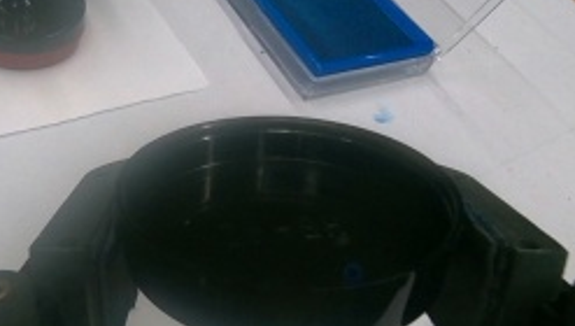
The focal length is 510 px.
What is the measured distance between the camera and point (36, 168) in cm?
16.6

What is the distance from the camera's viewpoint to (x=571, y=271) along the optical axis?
23.0cm

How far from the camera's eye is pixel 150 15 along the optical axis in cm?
23.9

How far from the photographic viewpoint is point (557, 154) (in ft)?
0.931

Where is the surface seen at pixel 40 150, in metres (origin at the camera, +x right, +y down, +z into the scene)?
(-0.087, -0.005, 0.171)

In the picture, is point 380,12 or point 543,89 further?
point 543,89

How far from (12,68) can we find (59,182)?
0.057 metres

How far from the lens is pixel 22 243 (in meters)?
0.149

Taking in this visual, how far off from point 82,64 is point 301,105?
0.097m

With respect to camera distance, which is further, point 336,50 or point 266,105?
point 336,50

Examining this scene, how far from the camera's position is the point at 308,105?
23.7cm

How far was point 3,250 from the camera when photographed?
0.476ft

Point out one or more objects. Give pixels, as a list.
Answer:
- glossy black cap (280, 238)

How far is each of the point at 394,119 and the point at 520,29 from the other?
6.64 inches

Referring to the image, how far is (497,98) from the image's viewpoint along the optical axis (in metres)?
0.297

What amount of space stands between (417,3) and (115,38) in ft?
0.668

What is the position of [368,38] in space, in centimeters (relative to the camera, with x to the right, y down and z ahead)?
(4.0, -6.2, 26.3)

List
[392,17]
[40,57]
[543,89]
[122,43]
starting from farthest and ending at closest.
[543,89], [392,17], [122,43], [40,57]
